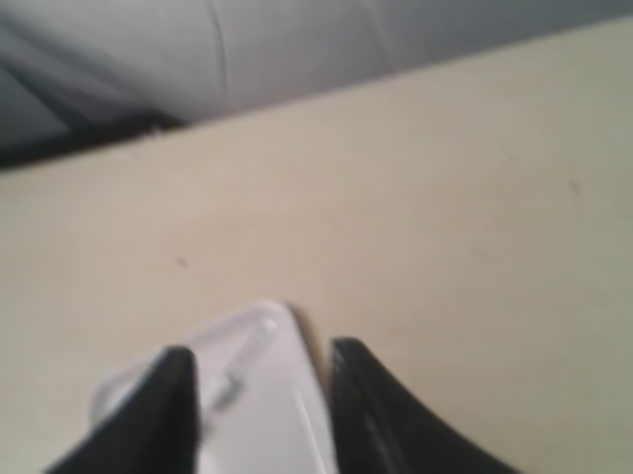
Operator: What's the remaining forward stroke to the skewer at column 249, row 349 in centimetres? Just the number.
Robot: 29.0
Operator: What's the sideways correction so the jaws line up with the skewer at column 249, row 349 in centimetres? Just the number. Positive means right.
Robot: -0.4
